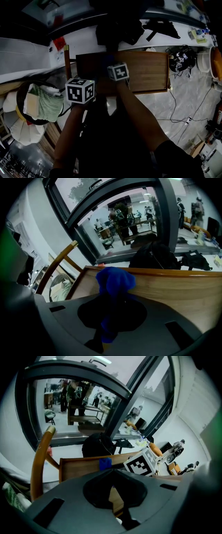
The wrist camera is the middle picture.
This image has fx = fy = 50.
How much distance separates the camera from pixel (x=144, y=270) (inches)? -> Approx. 4.2 inches.
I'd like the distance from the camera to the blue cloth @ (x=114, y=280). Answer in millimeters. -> Approx. 96 millimeters.
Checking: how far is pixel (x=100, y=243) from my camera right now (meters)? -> Approx. 0.928 meters.
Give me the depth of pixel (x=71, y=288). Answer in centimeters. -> Approx. 18.5 centimeters.
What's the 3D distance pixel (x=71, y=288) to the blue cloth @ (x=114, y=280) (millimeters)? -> Approx. 216 millimeters.
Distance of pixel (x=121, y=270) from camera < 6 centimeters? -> No.
